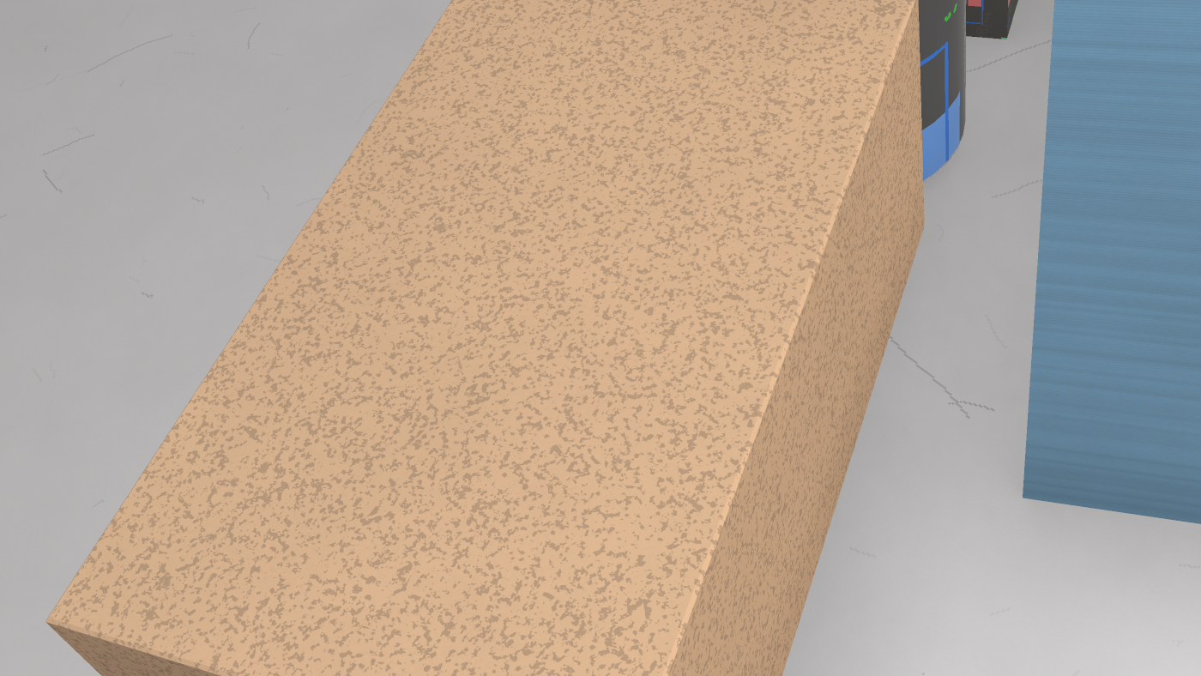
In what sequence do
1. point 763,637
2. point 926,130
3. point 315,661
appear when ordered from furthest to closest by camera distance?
point 926,130 > point 763,637 > point 315,661

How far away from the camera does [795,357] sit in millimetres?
302

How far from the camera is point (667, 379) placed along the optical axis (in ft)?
0.968

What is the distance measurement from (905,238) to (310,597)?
207 millimetres

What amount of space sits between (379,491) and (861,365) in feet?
0.470

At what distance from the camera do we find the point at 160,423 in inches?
17.24

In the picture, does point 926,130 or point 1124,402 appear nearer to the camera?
point 1124,402

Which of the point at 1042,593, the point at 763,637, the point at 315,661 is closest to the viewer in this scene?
the point at 315,661

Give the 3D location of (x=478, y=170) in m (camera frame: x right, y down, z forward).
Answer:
(-0.031, -0.042, 0.349)

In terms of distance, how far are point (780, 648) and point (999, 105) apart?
0.693ft

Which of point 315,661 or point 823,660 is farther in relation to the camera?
point 823,660

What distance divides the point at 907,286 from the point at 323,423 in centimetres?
19.0

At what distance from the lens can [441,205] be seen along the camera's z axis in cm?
34.3

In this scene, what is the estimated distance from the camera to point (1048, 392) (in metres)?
0.325

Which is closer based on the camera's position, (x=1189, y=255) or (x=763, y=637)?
(x=1189, y=255)

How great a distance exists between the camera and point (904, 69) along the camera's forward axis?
0.360 metres

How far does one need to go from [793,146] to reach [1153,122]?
0.311 ft

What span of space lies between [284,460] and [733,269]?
0.107 metres

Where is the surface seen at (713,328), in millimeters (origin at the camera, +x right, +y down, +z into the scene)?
(24, -2, 301)

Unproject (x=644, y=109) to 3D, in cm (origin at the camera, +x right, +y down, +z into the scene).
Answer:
(1.1, -5.8, 35.1)

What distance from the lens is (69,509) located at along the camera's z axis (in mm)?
423

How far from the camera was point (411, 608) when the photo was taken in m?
0.271

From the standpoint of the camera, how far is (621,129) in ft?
1.143
